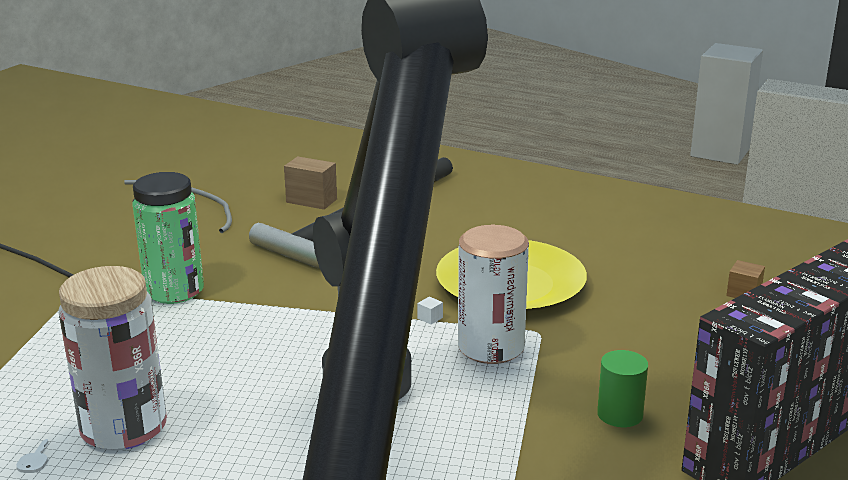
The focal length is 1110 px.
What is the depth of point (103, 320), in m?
0.893
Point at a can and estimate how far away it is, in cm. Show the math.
Position in the image: (492, 293)
Opposite edges: (490, 363), (494, 225)
Size in pixels = √((494 − 490)² + (363 − 225)²) = 138 px
Physical size ≈ 13.3 cm
Distance from the camera = focal length × physical size ÷ size in pixels = 1110 × 13.3 ÷ 138 = 107.0 cm
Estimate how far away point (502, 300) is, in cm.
103.6
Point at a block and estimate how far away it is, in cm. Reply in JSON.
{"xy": [430, 310], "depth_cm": 113.2}
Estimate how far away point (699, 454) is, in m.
0.902
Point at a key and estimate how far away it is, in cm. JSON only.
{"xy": [33, 460], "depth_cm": 93.5}
